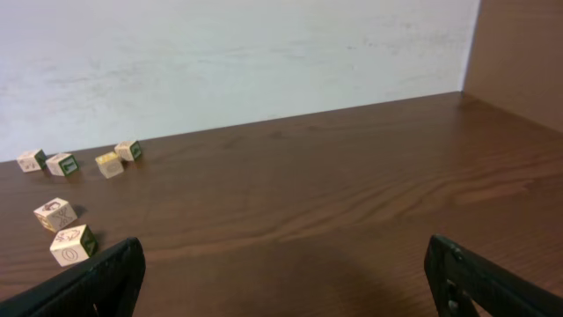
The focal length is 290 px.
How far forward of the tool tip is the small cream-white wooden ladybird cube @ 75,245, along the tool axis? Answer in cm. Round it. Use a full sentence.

Measured along the approach axis, the fingertips are short of the small cream-white wooden ladybird cube @ 75,245 by 17 centimetres.

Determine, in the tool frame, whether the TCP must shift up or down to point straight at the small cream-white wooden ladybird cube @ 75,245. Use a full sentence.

In the gripper's own frame, the vertical direction toward the small cream-white wooden ladybird cube @ 75,245 is down.

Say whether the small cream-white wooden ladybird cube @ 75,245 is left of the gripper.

Yep

